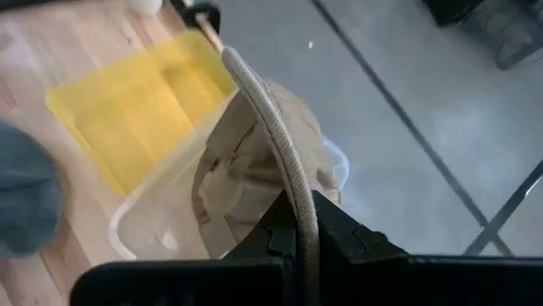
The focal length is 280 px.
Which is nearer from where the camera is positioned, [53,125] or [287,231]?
[287,231]

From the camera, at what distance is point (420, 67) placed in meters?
2.043

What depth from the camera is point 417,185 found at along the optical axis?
164.3 centimetres

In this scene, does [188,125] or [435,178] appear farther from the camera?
[435,178]

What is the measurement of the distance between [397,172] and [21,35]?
1.675 meters

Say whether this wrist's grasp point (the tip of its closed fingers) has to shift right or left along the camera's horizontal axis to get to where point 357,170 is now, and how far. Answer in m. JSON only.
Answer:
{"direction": "right", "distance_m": 0.449}

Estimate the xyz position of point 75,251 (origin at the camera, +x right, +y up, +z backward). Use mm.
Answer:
(-279, -134, -375)

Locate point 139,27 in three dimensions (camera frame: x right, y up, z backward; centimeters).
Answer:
(-26.4, 24.3, -52.3)

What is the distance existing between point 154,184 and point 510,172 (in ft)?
7.921

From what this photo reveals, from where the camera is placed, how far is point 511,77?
91.38 inches

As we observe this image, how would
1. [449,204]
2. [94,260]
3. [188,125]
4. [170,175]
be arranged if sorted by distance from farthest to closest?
1. [449,204]
2. [188,125]
3. [94,260]
4. [170,175]

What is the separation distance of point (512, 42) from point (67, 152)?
10.492 ft

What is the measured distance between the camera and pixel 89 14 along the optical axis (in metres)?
0.503

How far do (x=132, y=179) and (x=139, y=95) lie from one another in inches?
5.95

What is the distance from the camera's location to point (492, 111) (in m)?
2.103

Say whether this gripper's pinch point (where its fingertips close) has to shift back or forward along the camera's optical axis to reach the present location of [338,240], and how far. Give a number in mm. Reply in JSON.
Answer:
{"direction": "back", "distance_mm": 43}

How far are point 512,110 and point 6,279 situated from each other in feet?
9.626

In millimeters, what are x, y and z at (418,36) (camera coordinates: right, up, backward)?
(1132, 938, -2171)

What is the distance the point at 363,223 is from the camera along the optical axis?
1449mm

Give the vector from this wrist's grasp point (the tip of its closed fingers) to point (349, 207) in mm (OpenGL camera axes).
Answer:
(374, -267, -1346)

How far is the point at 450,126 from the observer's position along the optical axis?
6.278 ft

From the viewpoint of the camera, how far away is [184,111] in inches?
19.31

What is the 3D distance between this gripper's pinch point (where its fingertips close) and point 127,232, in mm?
252

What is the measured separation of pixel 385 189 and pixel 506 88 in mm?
1630

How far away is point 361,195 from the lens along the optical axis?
4.941 feet

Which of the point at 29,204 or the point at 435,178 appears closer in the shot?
the point at 29,204

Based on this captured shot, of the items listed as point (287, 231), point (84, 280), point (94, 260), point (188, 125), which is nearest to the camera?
point (84, 280)
